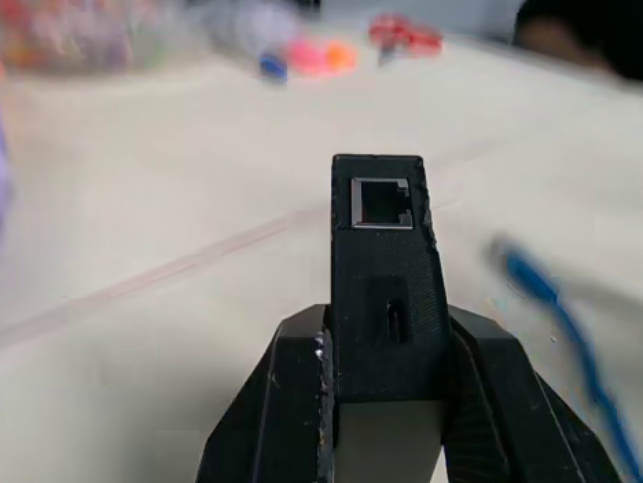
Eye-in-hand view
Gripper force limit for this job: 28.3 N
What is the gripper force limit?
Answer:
28.3 N
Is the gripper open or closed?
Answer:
Closed around an object
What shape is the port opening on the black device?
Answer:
It is roughly square, with a notched side.
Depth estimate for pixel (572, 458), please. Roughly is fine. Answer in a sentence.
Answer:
Measured from the camera, pixel (572, 458) is 6 centimeters away.
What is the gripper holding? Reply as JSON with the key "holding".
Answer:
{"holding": "black box-shaped device with a port"}
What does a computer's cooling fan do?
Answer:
It moves air to carry heat away from the computer's parts.
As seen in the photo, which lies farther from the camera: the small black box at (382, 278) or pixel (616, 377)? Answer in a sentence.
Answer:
Of the small black box at (382, 278) and pixel (616, 377), the one sitting further away is pixel (616, 377).
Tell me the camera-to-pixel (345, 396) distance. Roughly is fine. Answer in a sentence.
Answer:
The distance from the camera to pixel (345, 396) is 7 centimeters.
